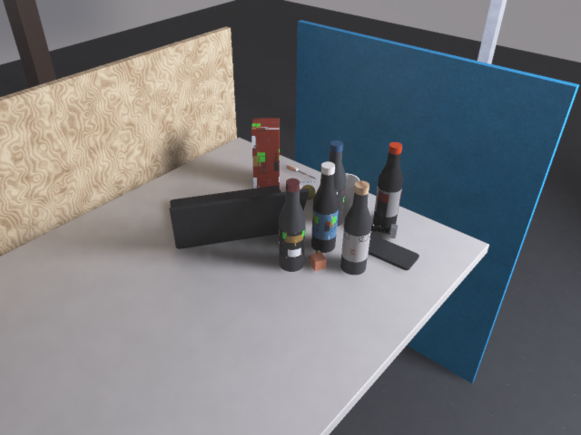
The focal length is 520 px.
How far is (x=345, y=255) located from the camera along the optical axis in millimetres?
1189

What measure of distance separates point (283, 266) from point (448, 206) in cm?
75.3

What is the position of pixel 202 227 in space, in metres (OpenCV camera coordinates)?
(-0.205, 0.022, 1.204)

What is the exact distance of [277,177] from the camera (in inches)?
58.42

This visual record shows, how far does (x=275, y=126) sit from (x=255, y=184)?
187mm

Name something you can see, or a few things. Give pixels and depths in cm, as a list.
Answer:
- bottle (357, 232): 113.6 cm

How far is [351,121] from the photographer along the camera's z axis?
5.988 feet

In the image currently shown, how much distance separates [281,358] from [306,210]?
1.653ft

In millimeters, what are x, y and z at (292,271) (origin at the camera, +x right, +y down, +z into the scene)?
(5, 127, 1216)

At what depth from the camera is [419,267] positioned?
1.234m

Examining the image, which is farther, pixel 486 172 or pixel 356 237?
pixel 486 172

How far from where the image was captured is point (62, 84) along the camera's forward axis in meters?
1.224

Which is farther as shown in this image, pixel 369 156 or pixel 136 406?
pixel 369 156

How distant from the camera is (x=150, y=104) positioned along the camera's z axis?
144.9cm

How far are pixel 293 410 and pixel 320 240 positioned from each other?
44.6 centimetres

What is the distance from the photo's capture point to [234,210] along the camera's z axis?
116.9 cm

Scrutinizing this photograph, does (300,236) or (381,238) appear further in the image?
(381,238)

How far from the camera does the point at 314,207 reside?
121.6 cm
